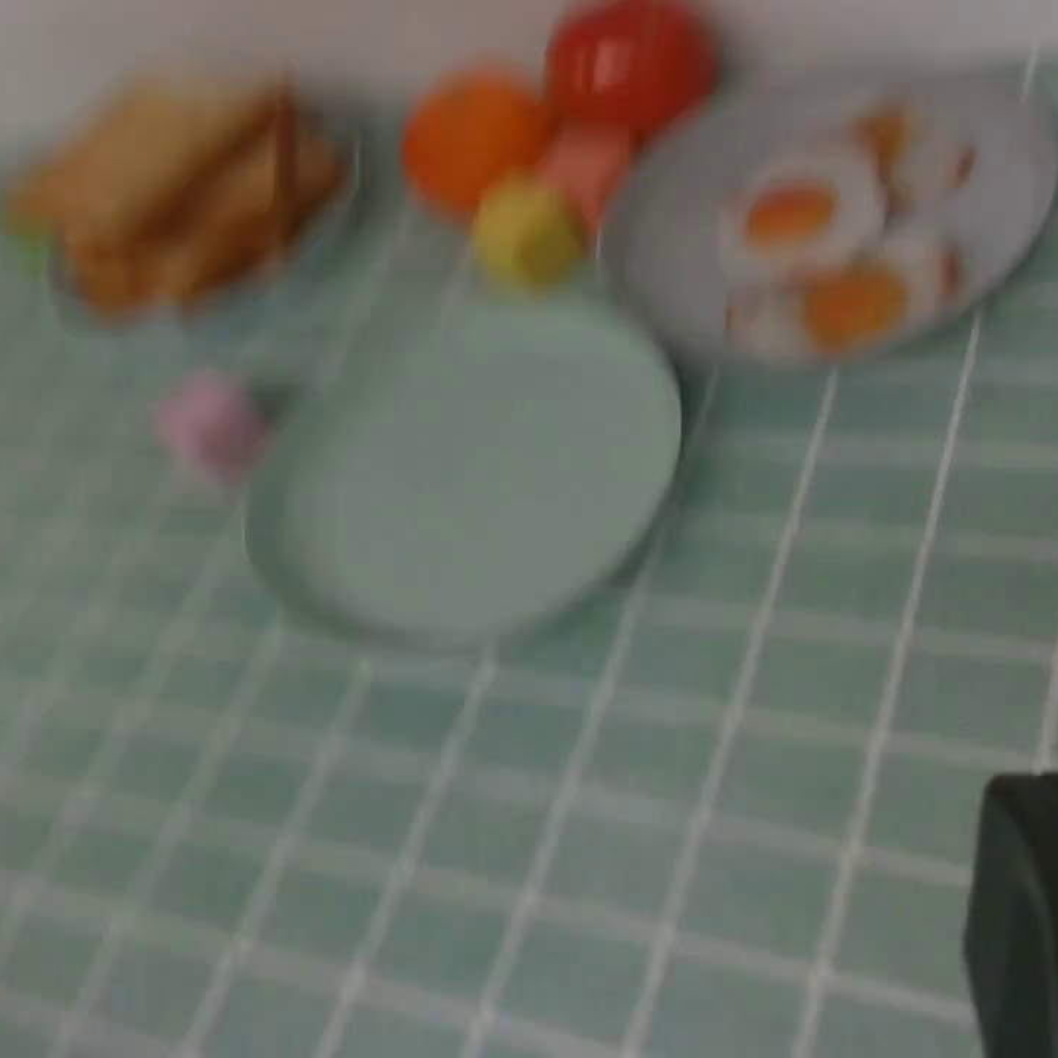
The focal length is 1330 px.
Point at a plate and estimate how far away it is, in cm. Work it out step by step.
Location: (462, 479)
Opposite edges: (291, 615), (643, 334)
Apparent size = √((643 − 291)² + (615 − 334)²) = 450 px
True size ≈ 17.9 cm
Distance from the camera = focal length × true size / apparent size = 1330 × 17.9 / 450 = 52.9 cm
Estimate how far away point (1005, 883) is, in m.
0.098
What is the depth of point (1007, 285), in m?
0.505
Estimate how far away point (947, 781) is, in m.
0.409
